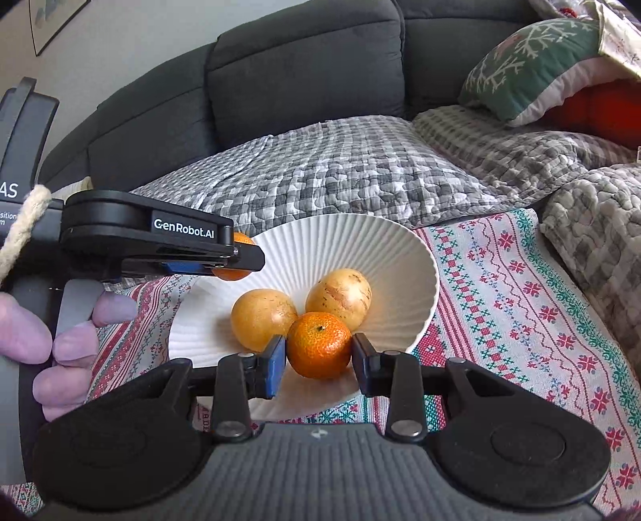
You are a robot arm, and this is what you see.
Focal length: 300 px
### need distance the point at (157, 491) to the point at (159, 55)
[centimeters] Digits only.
134.4

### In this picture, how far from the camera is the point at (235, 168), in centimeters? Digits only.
53.0

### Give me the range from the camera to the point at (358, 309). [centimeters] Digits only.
19.4

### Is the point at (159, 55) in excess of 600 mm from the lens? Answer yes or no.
yes

